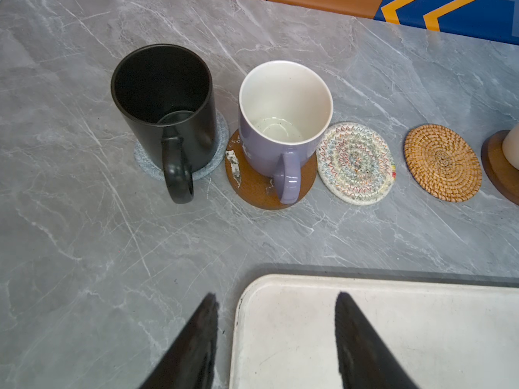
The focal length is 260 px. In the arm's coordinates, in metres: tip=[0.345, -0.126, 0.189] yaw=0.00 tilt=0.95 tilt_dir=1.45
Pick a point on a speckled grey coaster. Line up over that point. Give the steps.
Speckled grey coaster: at (149, 168)
Going straight down, the gripper lands at: (246, 307)
Offset right in the image ≈ -0.114 m
Offset up in the image ≈ 0.130 m
Image right, in the arm's axes = (cos(yaw), sin(yaw)) = (cos(0.00), sin(0.00)) = (1.000, 0.000)
Image up, in the arm's axes = (-sin(yaw), cos(yaw)) = (0.000, 1.000)
Move = offset right × image right + offset up × image up = -0.114 × (1.000, 0.000) + 0.130 × (0.000, 1.000) = (-0.114, 0.130) m
Target = tip + move = (0.345, -0.126) + (-0.114, 0.130) = (0.231, 0.004) m
Distance to move = √((-0.114)² + 0.130²) = 0.173 m
Lined up already (within 0.02 m)? 0.173 ≥ 0.02, so no
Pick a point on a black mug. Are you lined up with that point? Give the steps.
Black mug: at (165, 102)
Going straight down, the gripper lands at: (246, 307)
Offset right in the image ≈ -0.101 m
Offset up in the image ≈ 0.190 m
Image right, in the arm's axes = (cos(yaw), sin(yaw)) = (cos(0.00), sin(0.00)) = (1.000, 0.000)
Image up, in the arm's axes = (-sin(yaw), cos(yaw)) = (0.000, 1.000)
Move = offset right × image right + offset up × image up = -0.101 × (1.000, 0.000) + 0.190 × (0.000, 1.000) = (-0.101, 0.190) m
Target = tip + move = (0.345, -0.126) + (-0.101, 0.190) = (0.244, 0.064) m
Distance to move = √((-0.101)² + 0.190²) = 0.215 m
Lined up (within 0.02 m)? 0.215 ≥ 0.02, so no
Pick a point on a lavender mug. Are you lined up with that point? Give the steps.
Lavender mug: at (265, 150)
Going straight down, the gripper lands at: (246, 307)
Offset right in the image ≈ 0.006 m
Offset up in the image ≈ 0.117 m
Image right, in the arm's axes = (cos(yaw), sin(yaw)) = (cos(0.00), sin(0.00)) = (1.000, 0.000)
Image up, in the arm's axes = (-sin(yaw), cos(yaw)) = (0.000, 1.000)
Move = offset right × image right + offset up × image up = 0.006 × (1.000, 0.000) + 0.117 × (0.000, 1.000) = (0.006, 0.117) m
Target = tip + move = (0.345, -0.126) + (0.006, 0.117) = (0.351, -0.009) m
Distance to move = √(0.006² + 0.117²) = 0.117 m
Lined up (within 0.02 m)? 0.117 ≥ 0.02, so no
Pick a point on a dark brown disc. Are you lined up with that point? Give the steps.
Dark brown disc: at (505, 178)
Going straight down, the gripper lands at: (246, 307)
Offset right in the image ≈ 0.333 m
Offset up in the image ≈ 0.137 m
Image right, in the arm's axes = (cos(yaw), sin(yaw)) = (cos(0.00), sin(0.00)) = (1.000, 0.000)
Image up, in the arm's axes = (-sin(yaw), cos(yaw)) = (0.000, 1.000)
Move = offset right × image right + offset up × image up = 0.333 × (1.000, 0.000) + 0.137 × (0.000, 1.000) = (0.333, 0.137) m
Target = tip + move = (0.345, -0.126) + (0.333, 0.137) = (0.678, 0.011) m
Distance to move = √(0.333² + 0.137²) = 0.360 m
Lined up (within 0.02 m)? 0.360 ≥ 0.02, so no
